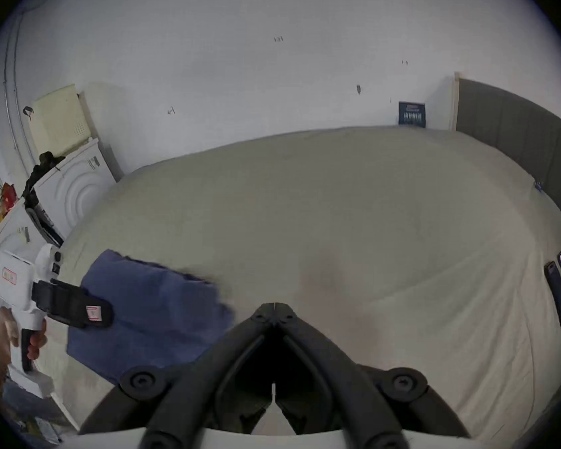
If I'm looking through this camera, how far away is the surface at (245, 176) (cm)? That's 51.5 cm.
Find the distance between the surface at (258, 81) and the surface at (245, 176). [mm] Best guess: 575 mm.
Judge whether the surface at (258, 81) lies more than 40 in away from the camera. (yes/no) no
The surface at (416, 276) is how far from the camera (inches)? 8.2 in from the camera.
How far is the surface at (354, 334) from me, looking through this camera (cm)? It's 17.7 cm away.
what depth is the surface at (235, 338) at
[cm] It's about 6.7 cm away.
